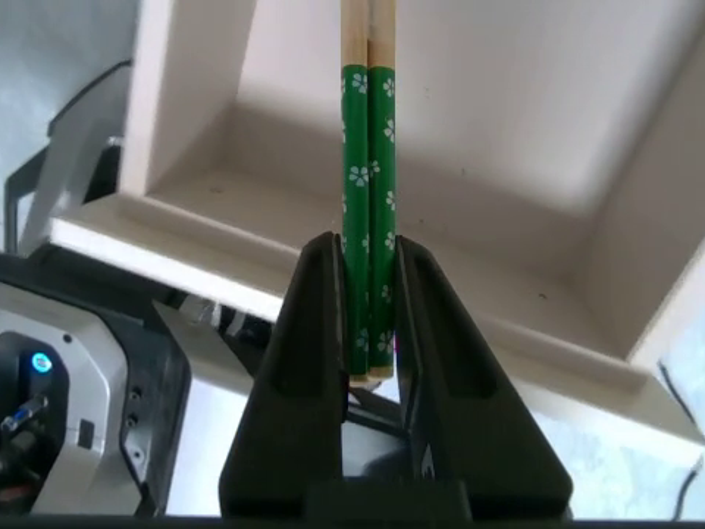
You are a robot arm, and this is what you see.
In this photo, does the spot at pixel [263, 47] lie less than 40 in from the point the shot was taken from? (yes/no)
Yes
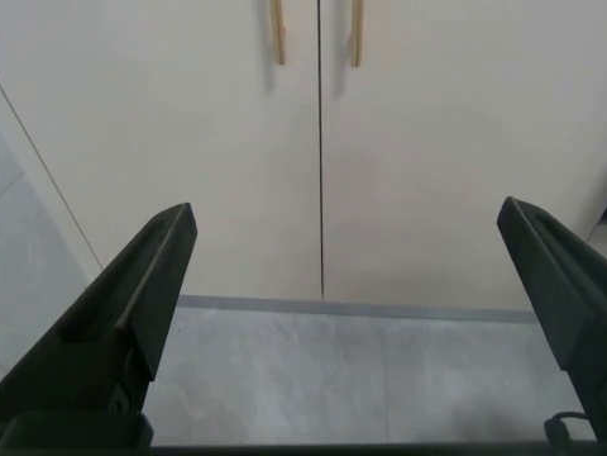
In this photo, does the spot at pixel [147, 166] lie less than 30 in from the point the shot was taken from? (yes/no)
Yes
